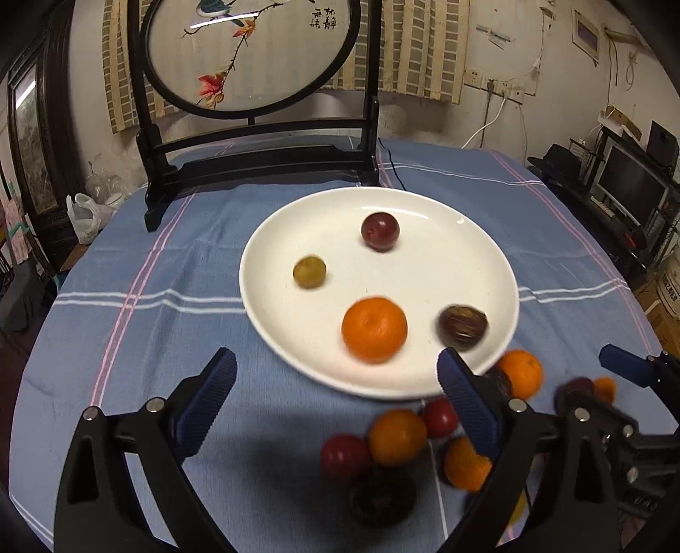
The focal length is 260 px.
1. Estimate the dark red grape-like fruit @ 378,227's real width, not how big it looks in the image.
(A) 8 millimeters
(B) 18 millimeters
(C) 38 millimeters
C
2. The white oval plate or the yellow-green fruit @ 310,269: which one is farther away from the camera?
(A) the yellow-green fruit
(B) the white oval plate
B
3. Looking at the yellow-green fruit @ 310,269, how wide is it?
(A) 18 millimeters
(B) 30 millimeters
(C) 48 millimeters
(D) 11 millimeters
B
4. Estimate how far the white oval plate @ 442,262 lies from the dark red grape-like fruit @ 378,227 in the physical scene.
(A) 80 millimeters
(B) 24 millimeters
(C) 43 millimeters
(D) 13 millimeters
A
